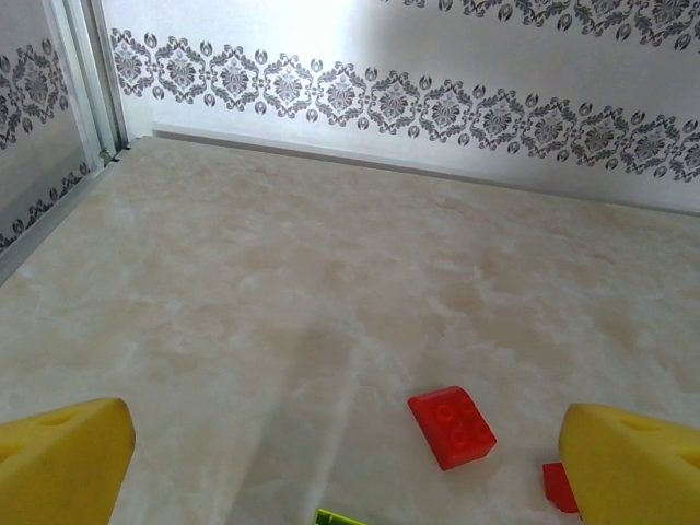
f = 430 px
- Looking at the gripper, is the red brick at (452, 427) off to its left or its right?
[A] left [B] right
- B
- depth from camera for the red brick at (452, 427)
[A] 494 millimeters [B] 249 millimeters [C] 351 millimeters [D] 177 millimeters
- B
- In the gripper's frame of reference, is the red brick at (452, 427) up or down from the jaws' axis, and how much?
[A] up 122 millimeters [B] down 122 millimeters
- B
